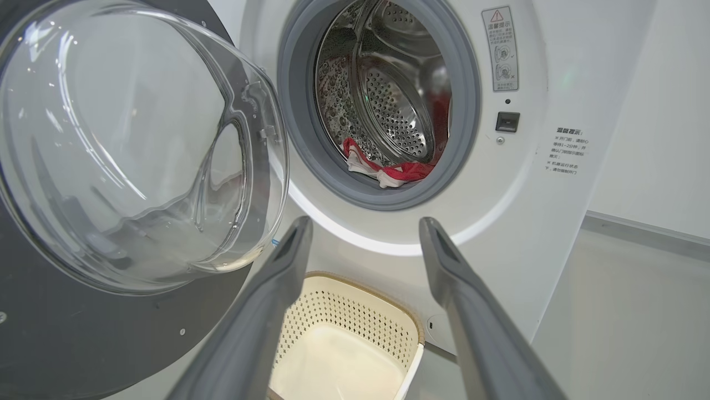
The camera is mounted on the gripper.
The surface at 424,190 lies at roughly 39cm from the camera.
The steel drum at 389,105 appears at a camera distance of 74cm.
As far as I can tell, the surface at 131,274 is 23cm from the camera.
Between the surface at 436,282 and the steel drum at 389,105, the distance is 73cm.
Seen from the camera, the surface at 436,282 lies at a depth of 9cm.
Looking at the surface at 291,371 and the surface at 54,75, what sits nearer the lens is the surface at 54,75.
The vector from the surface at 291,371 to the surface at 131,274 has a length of 40cm.
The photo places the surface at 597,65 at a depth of 22cm.
